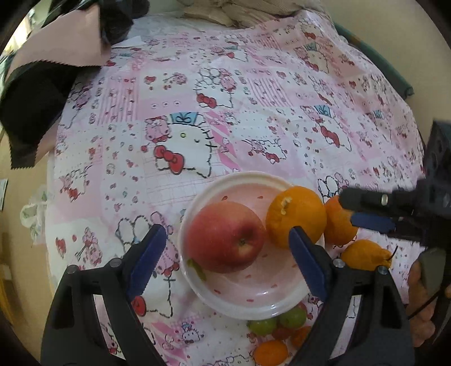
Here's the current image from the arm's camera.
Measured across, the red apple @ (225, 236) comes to 8 centimeters.
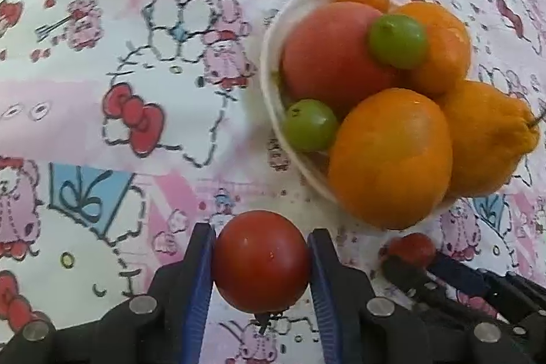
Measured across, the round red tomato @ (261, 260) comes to 3 centimeters.
